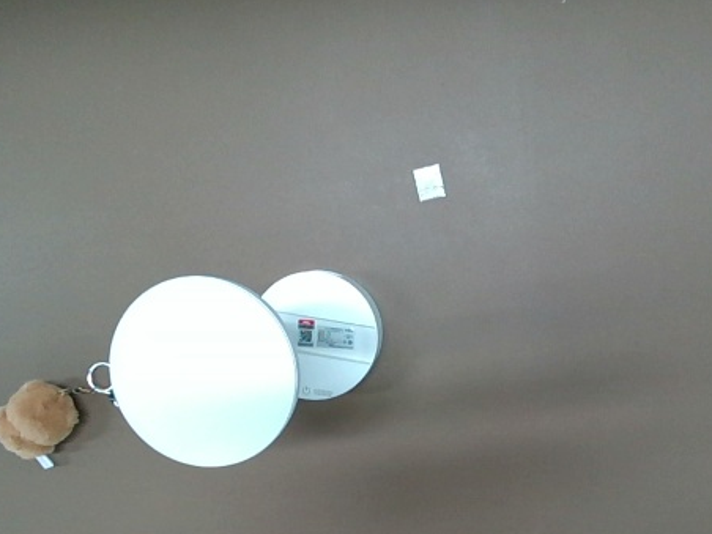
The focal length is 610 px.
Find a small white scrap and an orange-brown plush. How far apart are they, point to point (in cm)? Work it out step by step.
Small white scrap: pixel (429, 181), depth ≈ 55.8 cm
Orange-brown plush: pixel (37, 418), depth ≈ 57.2 cm
Gap across the image ≈ 42.9 cm
Depth gap = 57.2 - 55.8 = 1.4 cm
Straight-line distance = sqrt(gap across the image^2 + depth gap^2) = sqrt(42.9^2 + 1.4^2) = 42.9 cm
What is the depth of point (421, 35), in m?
0.539
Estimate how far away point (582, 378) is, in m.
0.575
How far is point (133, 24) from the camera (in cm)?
55.2
